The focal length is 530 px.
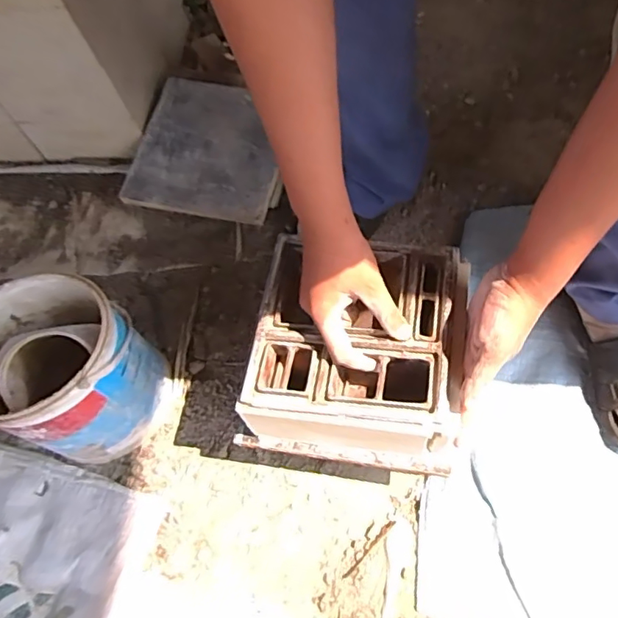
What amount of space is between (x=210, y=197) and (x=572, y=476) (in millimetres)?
663

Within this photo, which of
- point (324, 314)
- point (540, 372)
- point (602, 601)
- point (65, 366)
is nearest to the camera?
point (324, 314)

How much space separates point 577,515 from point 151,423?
1.826 feet

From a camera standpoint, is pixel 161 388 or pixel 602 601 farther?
pixel 161 388

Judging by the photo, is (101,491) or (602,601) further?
(101,491)

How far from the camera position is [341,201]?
462 mm

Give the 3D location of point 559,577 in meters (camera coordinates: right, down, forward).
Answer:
(0.294, 0.311, 0.582)

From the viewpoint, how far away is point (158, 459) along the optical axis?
0.734 m

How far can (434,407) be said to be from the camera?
473 millimetres

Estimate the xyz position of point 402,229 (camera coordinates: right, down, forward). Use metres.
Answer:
(0.157, -0.130, 0.834)

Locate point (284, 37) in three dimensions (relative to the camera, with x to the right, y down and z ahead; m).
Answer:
(-0.014, -0.195, 0.380)

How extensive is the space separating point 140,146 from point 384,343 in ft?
2.045

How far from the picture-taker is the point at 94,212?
3.230 ft

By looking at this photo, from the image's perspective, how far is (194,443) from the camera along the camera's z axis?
73.6 centimetres

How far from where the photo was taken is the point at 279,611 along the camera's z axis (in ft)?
2.041

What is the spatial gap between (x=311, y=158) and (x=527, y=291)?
0.215 metres

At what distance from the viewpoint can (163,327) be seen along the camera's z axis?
0.832 m

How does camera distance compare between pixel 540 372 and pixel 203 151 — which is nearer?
pixel 540 372

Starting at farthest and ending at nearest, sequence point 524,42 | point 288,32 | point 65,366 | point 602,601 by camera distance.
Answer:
point 524,42 > point 65,366 > point 602,601 > point 288,32

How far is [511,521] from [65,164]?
3.037 feet

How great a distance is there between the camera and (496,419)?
657 millimetres

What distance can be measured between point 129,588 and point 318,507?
228 millimetres

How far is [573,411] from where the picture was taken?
645mm
